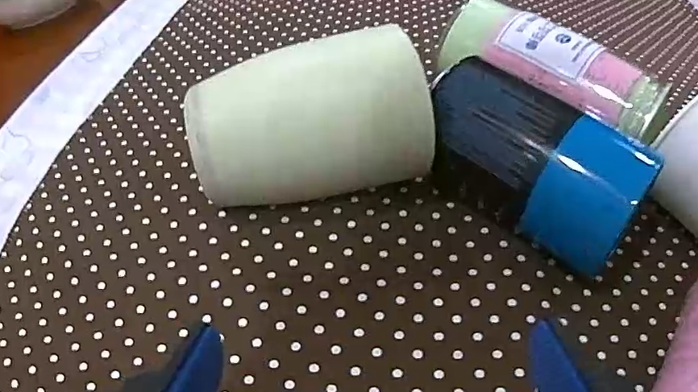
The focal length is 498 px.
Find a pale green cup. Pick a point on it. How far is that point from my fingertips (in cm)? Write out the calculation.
Where the fingertips would meet: at (371, 328), depth ≈ 13.1 cm
Pale green cup: at (312, 118), depth ≈ 20.6 cm
Ahead = object depth - fingertip depth = 20.6 - 13.1 = 7.5 cm
Right of the fingertips ≈ -2.5 cm
Down from the fingertips ≈ -6.9 cm
Straight-line distance = √(ahead² + right² + down²) = √(7.5² + (-2.5)² + (-6.9)²) = 10.5 cm
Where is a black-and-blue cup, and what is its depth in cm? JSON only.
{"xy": [546, 168], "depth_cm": 19.5}
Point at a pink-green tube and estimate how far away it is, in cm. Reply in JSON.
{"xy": [562, 63], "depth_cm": 24.5}
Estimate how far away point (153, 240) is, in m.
0.226
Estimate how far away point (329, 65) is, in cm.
20.8
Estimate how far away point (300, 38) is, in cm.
37.5
